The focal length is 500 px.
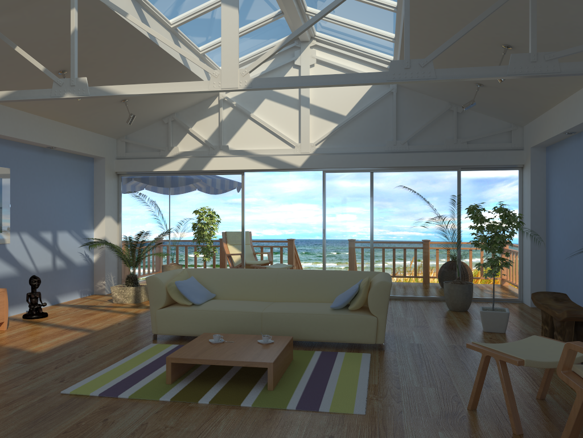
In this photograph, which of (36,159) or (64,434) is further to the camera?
(36,159)

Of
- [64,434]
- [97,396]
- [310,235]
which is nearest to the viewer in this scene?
[64,434]

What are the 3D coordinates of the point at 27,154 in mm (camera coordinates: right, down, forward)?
(-3468, -847, 6622)

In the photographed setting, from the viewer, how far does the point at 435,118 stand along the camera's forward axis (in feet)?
24.7

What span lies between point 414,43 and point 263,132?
304cm

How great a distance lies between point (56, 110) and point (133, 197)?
7.24ft

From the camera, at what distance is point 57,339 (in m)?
5.10

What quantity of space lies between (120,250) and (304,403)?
5.33 metres

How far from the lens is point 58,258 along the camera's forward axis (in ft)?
23.9

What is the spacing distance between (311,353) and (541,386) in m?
1.89

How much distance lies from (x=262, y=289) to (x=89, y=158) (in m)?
4.23

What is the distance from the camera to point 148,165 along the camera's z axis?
27.3ft

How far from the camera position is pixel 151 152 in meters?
8.35

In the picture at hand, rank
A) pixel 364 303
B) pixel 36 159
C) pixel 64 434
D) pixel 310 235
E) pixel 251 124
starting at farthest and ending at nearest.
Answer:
pixel 310 235, pixel 251 124, pixel 36 159, pixel 364 303, pixel 64 434

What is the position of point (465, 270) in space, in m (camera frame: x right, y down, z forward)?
(2.60, 0.76, 7.54)

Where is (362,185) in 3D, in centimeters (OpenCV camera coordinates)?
(109, -52, 775)

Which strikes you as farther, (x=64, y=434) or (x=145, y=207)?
(x=145, y=207)

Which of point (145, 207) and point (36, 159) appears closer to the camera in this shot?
point (36, 159)

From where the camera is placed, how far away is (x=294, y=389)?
11.7 ft

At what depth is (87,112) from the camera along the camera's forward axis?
276 inches

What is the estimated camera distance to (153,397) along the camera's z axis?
3416 mm

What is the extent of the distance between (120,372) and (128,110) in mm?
4604

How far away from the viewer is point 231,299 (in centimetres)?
552
